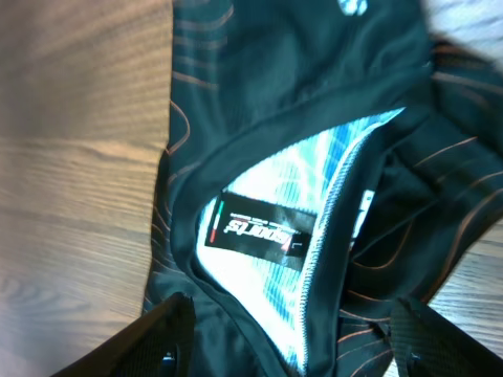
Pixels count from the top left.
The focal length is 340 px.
* **the small dark tag from gripper fingertips:** 9.2 cm
